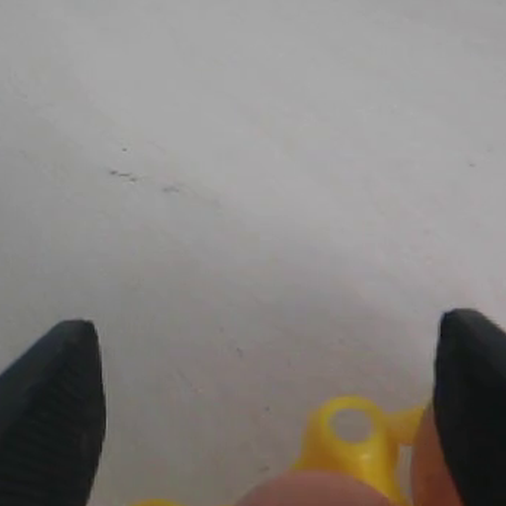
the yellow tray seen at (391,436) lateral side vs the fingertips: right
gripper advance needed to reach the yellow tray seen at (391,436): 0.031 m
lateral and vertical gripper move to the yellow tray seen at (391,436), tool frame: 0.029 m to the right, 0.041 m down
